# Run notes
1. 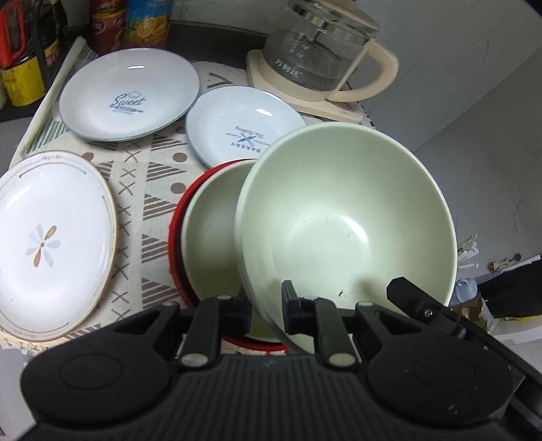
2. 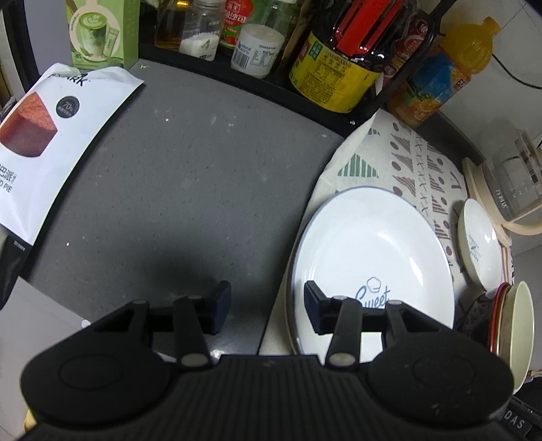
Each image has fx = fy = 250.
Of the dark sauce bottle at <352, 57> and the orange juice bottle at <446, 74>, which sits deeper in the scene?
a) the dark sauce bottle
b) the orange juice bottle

b

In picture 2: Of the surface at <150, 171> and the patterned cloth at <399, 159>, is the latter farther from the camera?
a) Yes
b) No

a

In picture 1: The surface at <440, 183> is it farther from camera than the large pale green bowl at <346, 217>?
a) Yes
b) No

a

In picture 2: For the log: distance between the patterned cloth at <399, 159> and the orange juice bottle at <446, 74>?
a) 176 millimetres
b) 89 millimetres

a

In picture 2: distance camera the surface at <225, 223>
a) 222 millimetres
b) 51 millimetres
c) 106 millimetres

a

